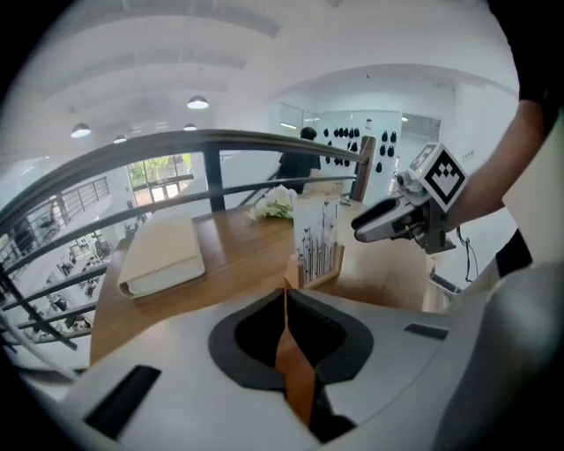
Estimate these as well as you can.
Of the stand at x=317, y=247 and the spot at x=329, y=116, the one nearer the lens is the stand at x=317, y=247.
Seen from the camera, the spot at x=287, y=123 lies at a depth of 3.23 meters.
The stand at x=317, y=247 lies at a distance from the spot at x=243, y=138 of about 0.50 meters.
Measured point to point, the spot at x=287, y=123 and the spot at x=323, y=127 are 1.07 meters apart.
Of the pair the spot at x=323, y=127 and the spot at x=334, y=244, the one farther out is the spot at x=323, y=127.
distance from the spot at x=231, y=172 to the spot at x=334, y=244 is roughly 2.05 meters
